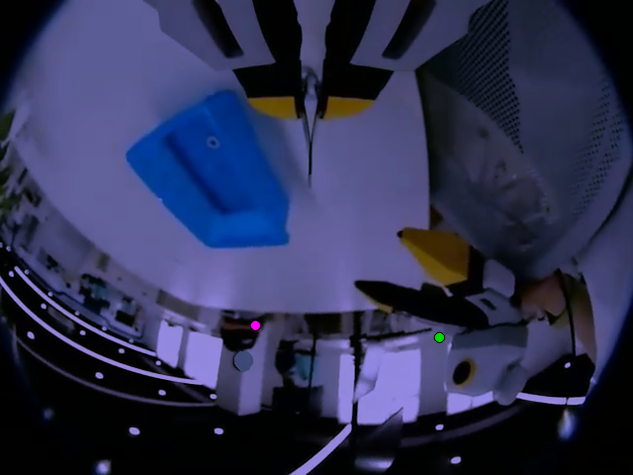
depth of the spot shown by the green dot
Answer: Approx. 2.97 m.
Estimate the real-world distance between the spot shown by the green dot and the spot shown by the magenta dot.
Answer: Approx. 3.35 m.
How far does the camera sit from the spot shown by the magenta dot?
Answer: Approx. 1.93 m.
